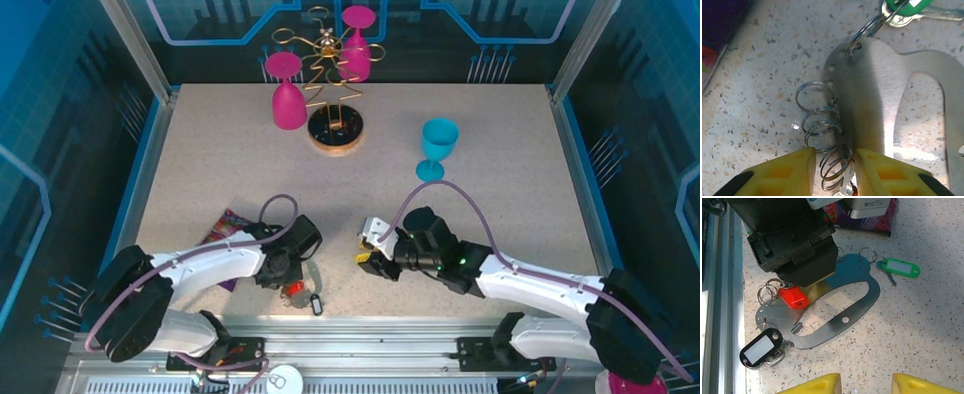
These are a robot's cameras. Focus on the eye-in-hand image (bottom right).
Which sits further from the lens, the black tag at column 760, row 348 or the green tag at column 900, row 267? the green tag
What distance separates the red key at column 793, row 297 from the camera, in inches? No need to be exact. about 10 in
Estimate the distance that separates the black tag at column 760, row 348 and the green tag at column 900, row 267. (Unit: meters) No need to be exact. about 0.18 m
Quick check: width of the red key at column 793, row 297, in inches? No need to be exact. about 1 in
